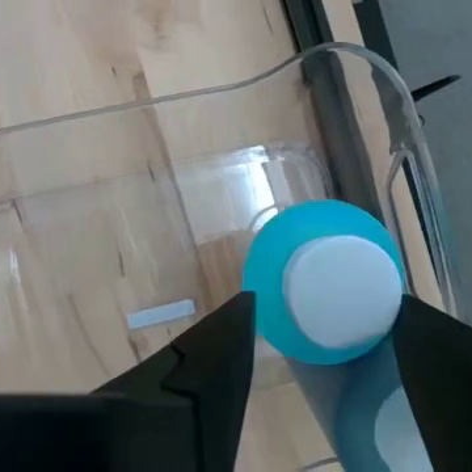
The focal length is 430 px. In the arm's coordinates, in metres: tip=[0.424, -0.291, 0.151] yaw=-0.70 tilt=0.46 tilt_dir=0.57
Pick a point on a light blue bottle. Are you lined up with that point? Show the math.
Light blue bottle: pixel (324, 281)
Going straight down, the gripper lands at: (325, 310)
Gap right in the image: about -0.003 m
Gap up in the image: about 0.008 m
Image right, in the arm's axes = (cos(yaw), sin(yaw)) = (cos(-0.70), sin(-0.70)) = (0.765, -0.644)
Image up, in the arm's axes = (-sin(yaw), cos(yaw)) = (0.644, 0.765)
Move = gap right * image right + gap up * image up = -0.003 * (0.765, -0.644) + 0.008 * (0.644, 0.765) = (0.003, 0.008) m
Goal = tip + move = (0.424, -0.291) + (0.003, 0.008) = (0.427, -0.283) m
Length of the move = sqrt(0.003^2 + 0.008^2) = 0.009 m
Lined up (within 0.02 m)? 0.009 < 0.02, so yes
